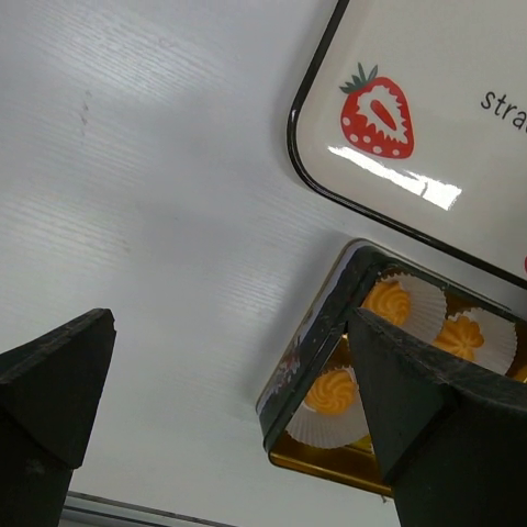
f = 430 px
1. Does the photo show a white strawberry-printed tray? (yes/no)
Yes.
